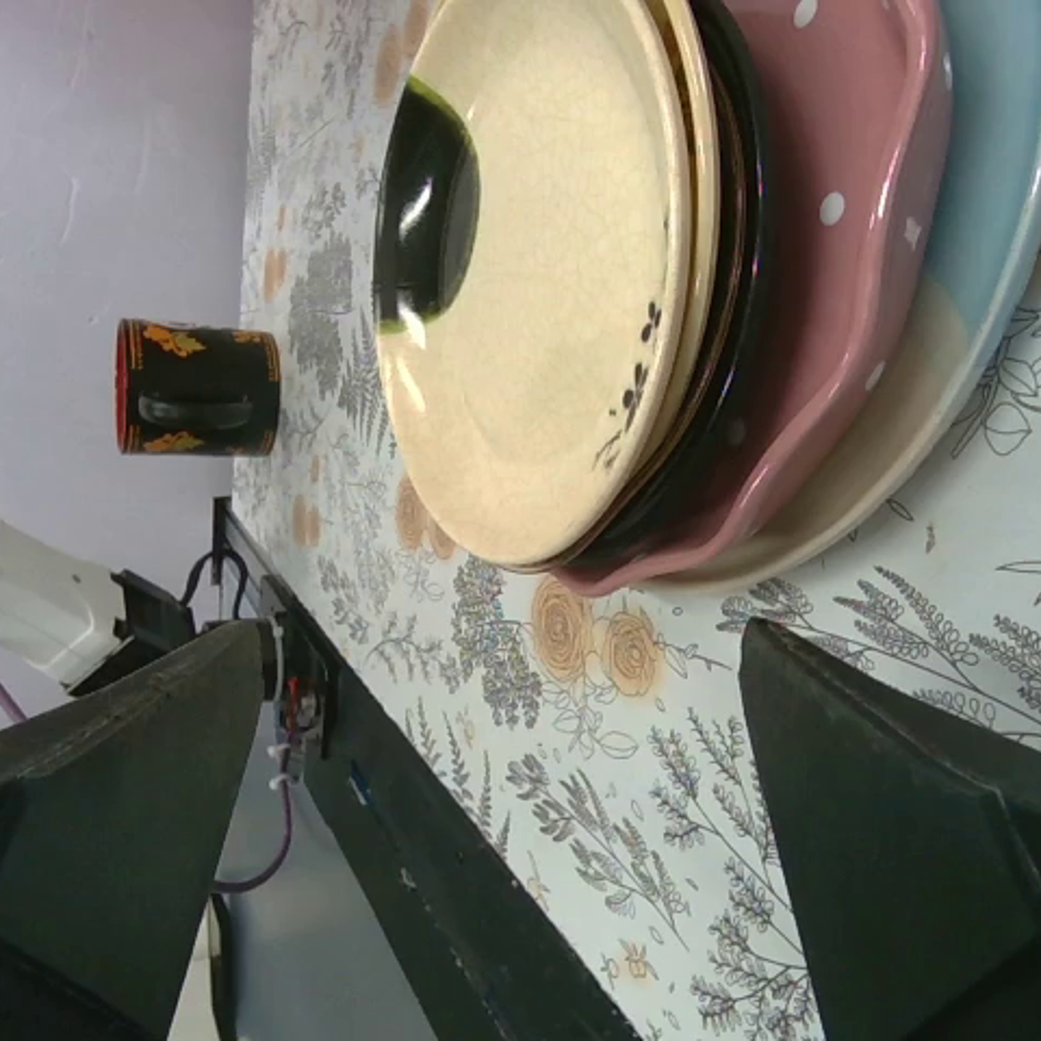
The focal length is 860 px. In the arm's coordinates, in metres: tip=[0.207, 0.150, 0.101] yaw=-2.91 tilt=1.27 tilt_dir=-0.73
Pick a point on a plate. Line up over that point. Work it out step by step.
Plate: at (534, 207)
Where the gripper would land: (855, 621)
Error right in the picture ≈ -0.058 m
Error up in the picture ≈ 0.106 m
Picture right, in the arm's axes = (cos(yaw), sin(yaw)) = (cos(-2.91), sin(-2.91)) = (-0.973, -0.230)
Picture up, in the arm's axes = (-sin(yaw), cos(yaw)) = (0.230, -0.973)
Move = error right * picture right + error up * picture up = -0.058 * (-0.973, -0.230) + 0.106 * (0.230, -0.973) = (0.081, -0.090) m
Target = tip + move = (0.207, 0.150) + (0.081, -0.090) = (0.288, 0.060) m
Length of the move = sqrt(0.081^2 + (-0.090)^2) = 0.121 m
Lined up to begin with (within 0.02 m)? 0.121 >= 0.02, so no
